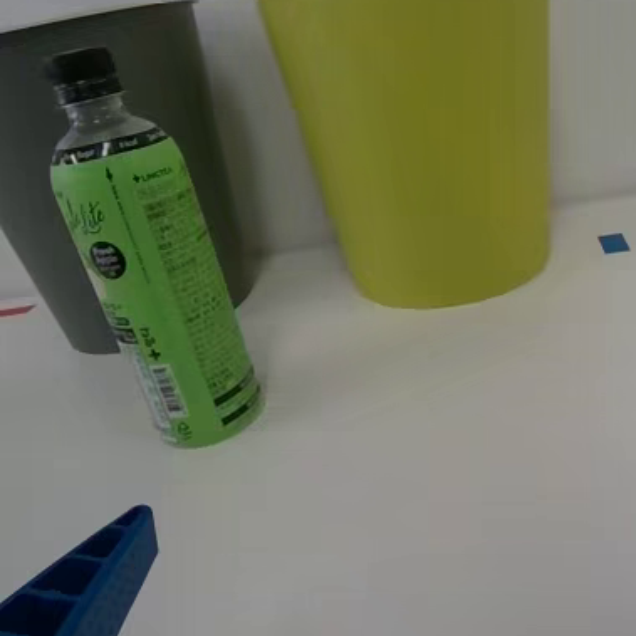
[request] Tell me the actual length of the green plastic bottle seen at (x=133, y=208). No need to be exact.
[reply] 20 cm
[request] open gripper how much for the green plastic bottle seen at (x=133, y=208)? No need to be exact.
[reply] 6 cm
